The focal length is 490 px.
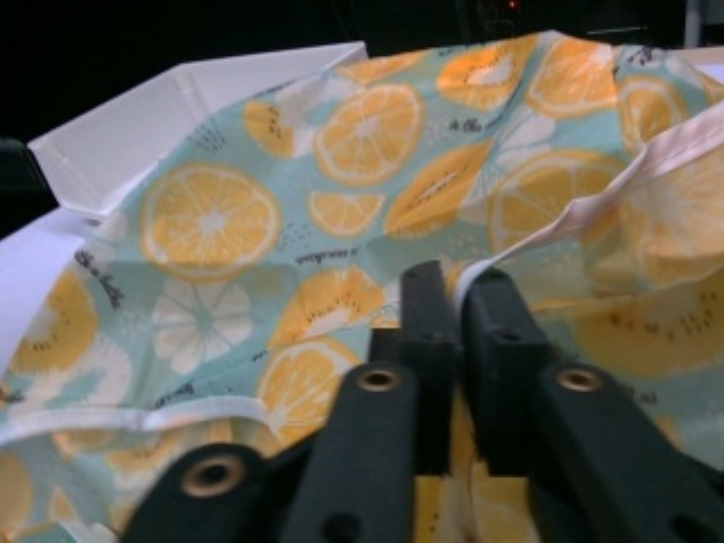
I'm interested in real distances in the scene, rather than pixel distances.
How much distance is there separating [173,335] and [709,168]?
0.196m

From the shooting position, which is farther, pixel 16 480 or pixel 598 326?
pixel 16 480

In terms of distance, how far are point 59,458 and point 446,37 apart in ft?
5.405

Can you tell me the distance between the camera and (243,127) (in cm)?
23.2

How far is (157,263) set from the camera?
0.686 feet

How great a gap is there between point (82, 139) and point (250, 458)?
0.570 m

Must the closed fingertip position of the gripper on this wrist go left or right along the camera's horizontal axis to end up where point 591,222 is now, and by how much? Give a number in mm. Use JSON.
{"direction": "right", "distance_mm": 45}

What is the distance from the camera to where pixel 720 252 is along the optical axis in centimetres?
12.5

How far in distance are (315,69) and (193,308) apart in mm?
323

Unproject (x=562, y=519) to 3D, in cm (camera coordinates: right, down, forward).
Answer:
(2.7, 3.3, 6.3)

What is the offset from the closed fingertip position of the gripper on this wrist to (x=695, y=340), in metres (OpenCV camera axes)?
(0.066, 0.011, 0.007)

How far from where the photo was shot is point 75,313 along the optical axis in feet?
0.692

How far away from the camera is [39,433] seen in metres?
0.191

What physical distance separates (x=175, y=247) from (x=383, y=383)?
0.164 m

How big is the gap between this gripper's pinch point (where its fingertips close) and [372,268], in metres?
0.081

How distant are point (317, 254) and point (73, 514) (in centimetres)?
12.5

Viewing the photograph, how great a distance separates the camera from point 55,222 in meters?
0.546

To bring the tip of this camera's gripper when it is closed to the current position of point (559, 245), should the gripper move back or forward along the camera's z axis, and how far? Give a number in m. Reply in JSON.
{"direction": "forward", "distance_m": 0.025}

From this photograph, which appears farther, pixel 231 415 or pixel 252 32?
pixel 252 32

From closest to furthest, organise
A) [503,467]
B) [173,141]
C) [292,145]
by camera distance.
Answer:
[503,467]
[292,145]
[173,141]

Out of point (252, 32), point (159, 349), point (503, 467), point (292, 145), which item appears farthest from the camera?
point (252, 32)

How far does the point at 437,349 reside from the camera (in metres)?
0.076

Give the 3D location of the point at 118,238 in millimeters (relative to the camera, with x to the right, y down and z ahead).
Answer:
(-99, -13, 212)

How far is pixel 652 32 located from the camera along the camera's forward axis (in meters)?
1.743

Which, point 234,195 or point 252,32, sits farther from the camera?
point 252,32

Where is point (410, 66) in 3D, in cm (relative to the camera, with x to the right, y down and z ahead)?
(2.4, -9.8, 23.4)

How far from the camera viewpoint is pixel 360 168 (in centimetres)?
21.4
